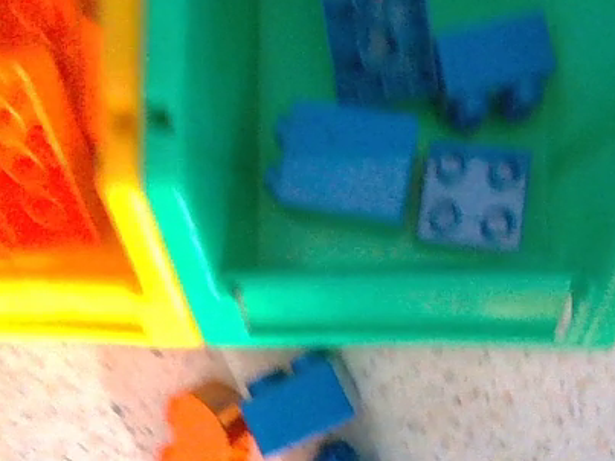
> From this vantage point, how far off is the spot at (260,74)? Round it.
The spot at (260,74) sits about 9 in away.
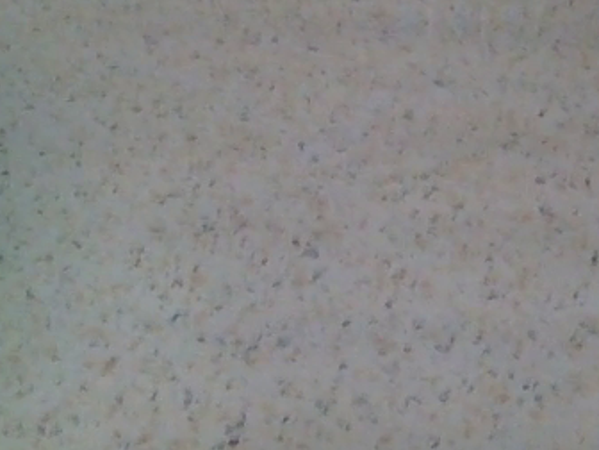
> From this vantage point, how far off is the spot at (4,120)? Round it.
The spot at (4,120) sits about 11 in away.
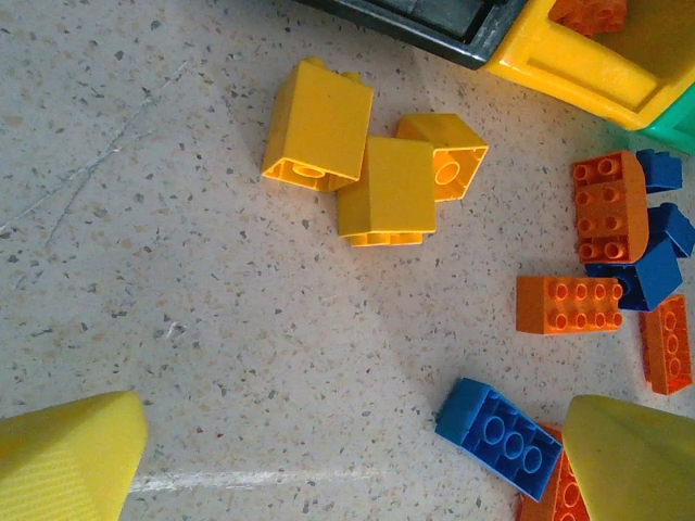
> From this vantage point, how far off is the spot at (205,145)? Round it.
The spot at (205,145) sits about 7 in away.
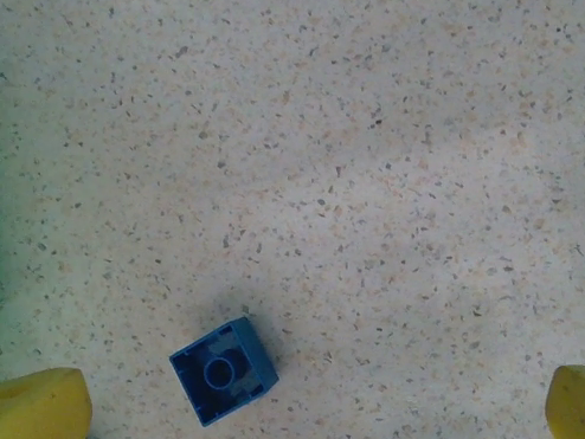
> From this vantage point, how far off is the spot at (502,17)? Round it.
The spot at (502,17) sits about 8 in away.
